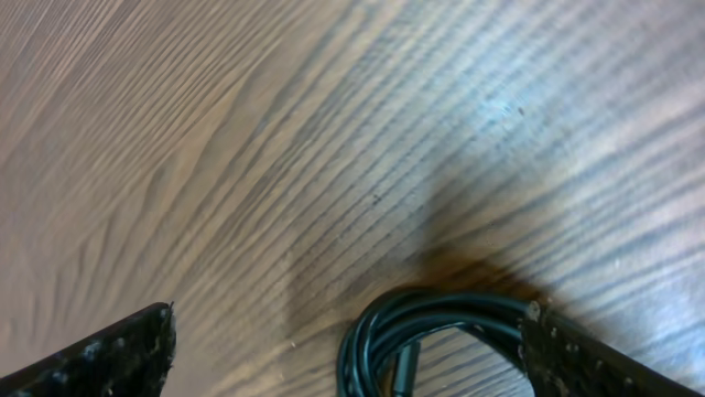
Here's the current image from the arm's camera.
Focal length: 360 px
<question>What's the camera's distance to point (139, 368)?
a: 5.3 centimeters b: 8.1 centimeters c: 3.4 centimeters</question>
<answer>b: 8.1 centimeters</answer>
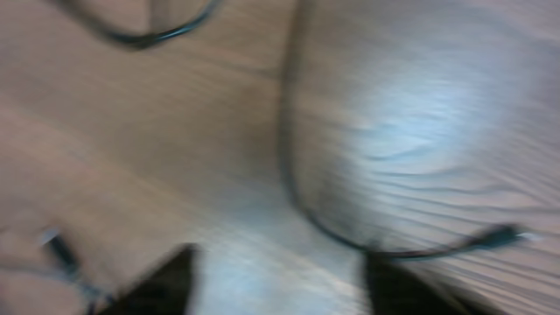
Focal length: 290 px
<question>What's the camera's distance to point (83, 180)?
a: 25.3 centimeters b: 52.1 centimeters</question>
<answer>a: 25.3 centimeters</answer>
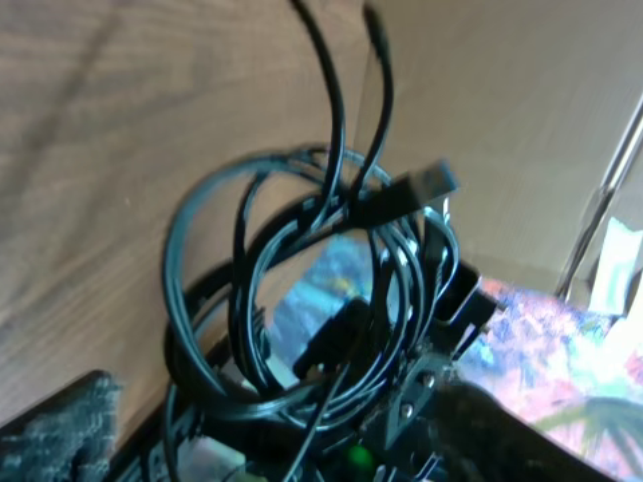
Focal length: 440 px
<question>What's the camera's distance to point (505, 216)?
a: 43.0 centimeters b: 22.2 centimeters c: 83.2 centimeters</question>
<answer>c: 83.2 centimeters</answer>
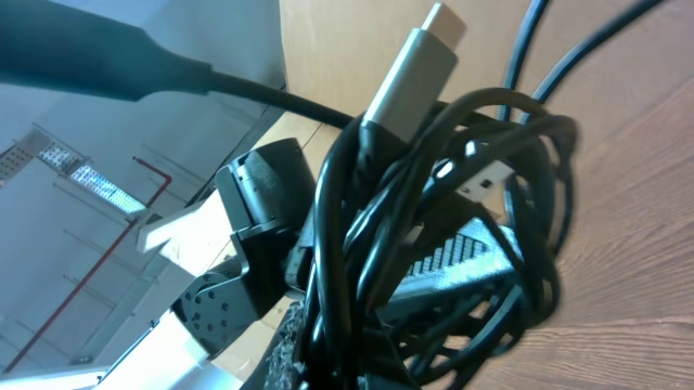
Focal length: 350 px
<question>What's the camera's distance to point (647, 36)?
a: 96.0 centimeters b: 49.0 centimeters</question>
<answer>b: 49.0 centimeters</answer>
